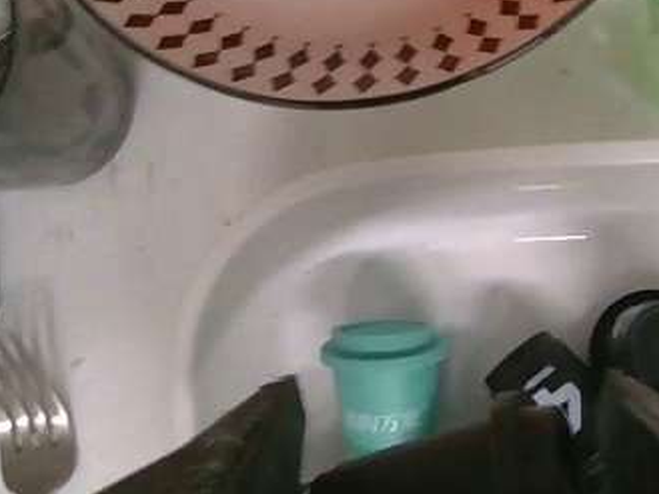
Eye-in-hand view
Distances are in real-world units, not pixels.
**How far is the spot at pixel (x=633, y=395) to the spot at pixel (x=385, y=341)? Answer in a sentence.**
That's roughly 102 millimeters.

**How far is the spot at pixel (x=229, y=337) to the spot at pixel (x=457, y=419)? Answer in a sentence.**
That's roughly 76 millimeters.

**How far is the spot at pixel (x=405, y=275) to the spot at pixel (x=51, y=401)? Answer in a sentence.**
That's roughly 124 millimeters.

**What depth would a depth sensor at the camera report for the spot at pixel (x=51, y=401)? Answer in a sentence.**
The camera is 265 millimeters from the spot at pixel (x=51, y=401).

